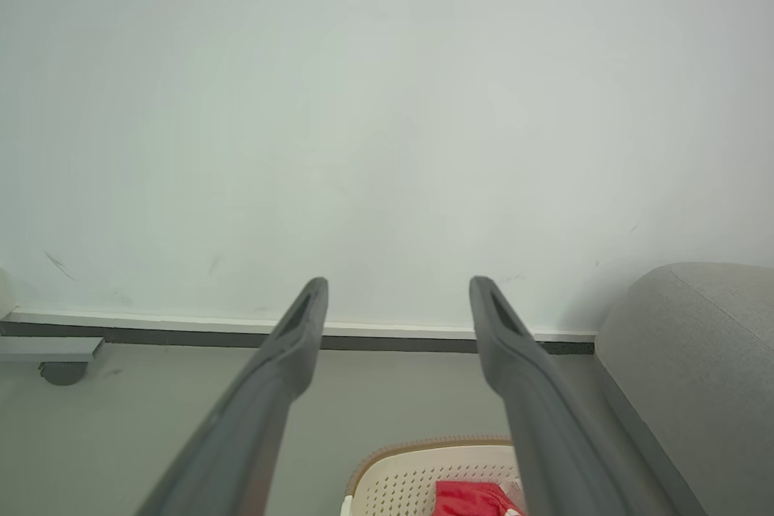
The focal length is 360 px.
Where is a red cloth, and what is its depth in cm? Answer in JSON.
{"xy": [473, 503], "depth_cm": 44.0}
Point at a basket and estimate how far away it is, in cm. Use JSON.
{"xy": [392, 483], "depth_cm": 44.4}
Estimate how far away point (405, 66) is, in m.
0.493
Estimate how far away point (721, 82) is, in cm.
56.1
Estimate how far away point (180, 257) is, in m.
0.599
